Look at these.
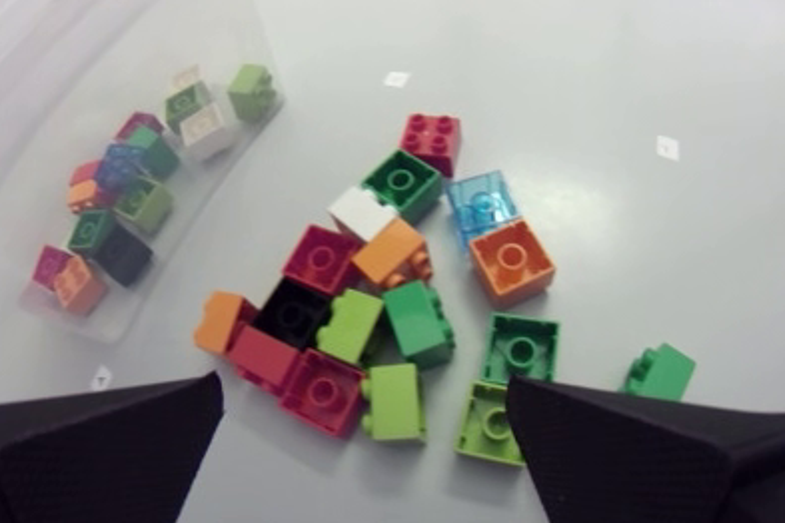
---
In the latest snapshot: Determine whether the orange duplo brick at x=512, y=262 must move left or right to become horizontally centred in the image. left
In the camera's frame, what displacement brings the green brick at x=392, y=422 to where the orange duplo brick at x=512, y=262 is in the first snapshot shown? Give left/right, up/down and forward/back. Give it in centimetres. right by 6.1 cm, up by 6.5 cm, forward by 3.8 cm
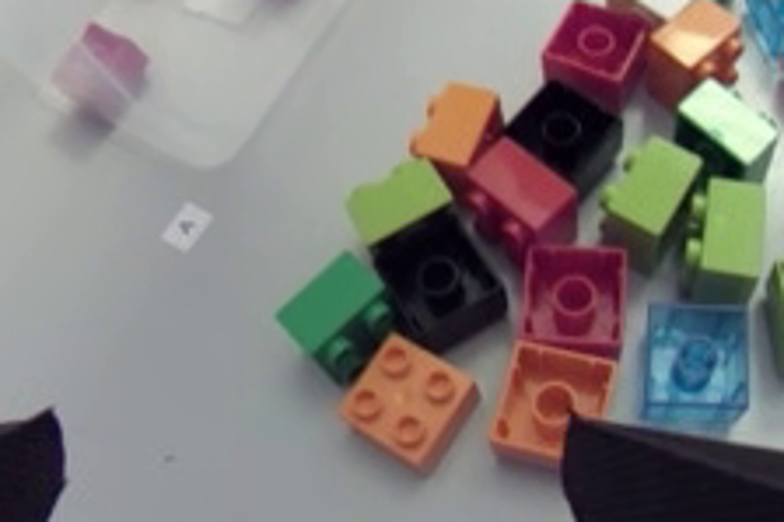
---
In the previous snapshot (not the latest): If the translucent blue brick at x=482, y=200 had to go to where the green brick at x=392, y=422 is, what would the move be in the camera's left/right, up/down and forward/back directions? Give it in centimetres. left by 4.9 cm, down by 9.7 cm, back by 4.7 cm
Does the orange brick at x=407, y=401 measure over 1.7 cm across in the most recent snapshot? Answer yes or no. yes
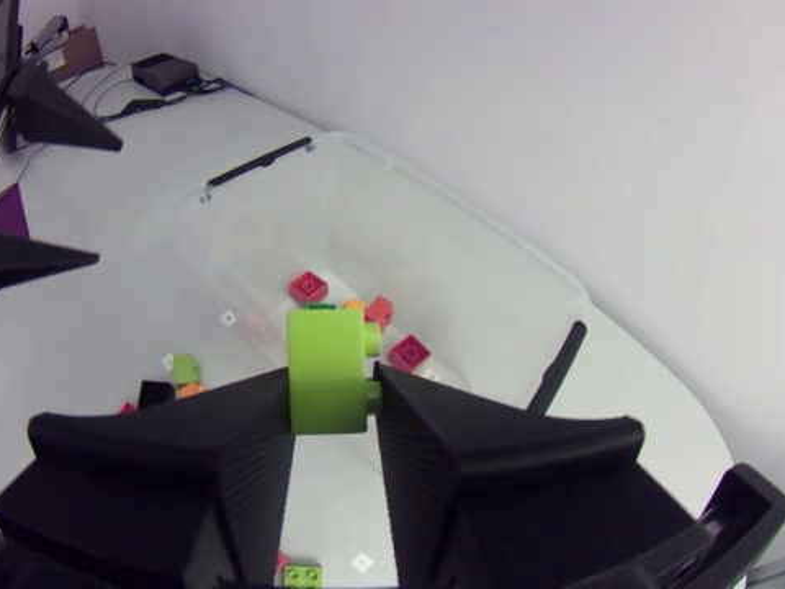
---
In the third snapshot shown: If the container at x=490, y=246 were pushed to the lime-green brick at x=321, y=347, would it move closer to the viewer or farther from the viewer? closer
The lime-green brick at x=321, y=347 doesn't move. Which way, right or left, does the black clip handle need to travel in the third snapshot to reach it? left
